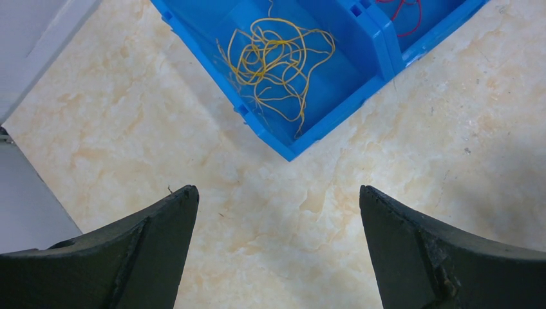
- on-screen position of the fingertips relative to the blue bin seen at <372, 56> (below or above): below
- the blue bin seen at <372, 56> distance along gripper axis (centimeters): 17.6
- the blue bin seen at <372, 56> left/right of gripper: right
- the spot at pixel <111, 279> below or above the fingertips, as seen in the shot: below
